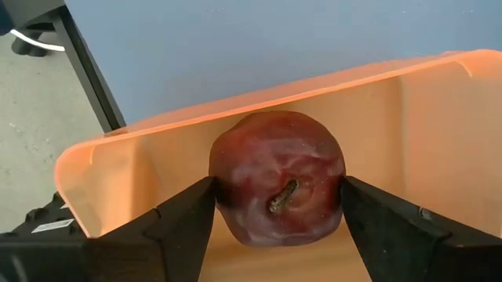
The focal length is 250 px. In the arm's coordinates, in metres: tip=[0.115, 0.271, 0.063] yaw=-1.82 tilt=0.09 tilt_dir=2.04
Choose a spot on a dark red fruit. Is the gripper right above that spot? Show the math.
Dark red fruit: pixel (276, 176)
Going straight down, the gripper lands at: (277, 184)
Offset right in the image ≈ -0.001 m
Offset up in the image ≈ 0.010 m
Image right, in the arm's axes = (cos(yaw), sin(yaw)) = (cos(-1.82), sin(-1.82)) = (-0.247, -0.969)
Image up, in the arm's axes = (-sin(yaw), cos(yaw)) = (0.969, -0.247)
Move = offset right × image right + offset up × image up = -0.001 × (-0.247, -0.969) + 0.010 × (0.969, -0.247) = (0.010, -0.002) m
Target = tip + move = (0.115, 0.271) + (0.010, -0.002) = (0.125, 0.269) m
Distance to move = √(0.010² + (-0.002)²) = 0.010 m
Lined up (within 0.02 m)? 0.010 < 0.02, so yes
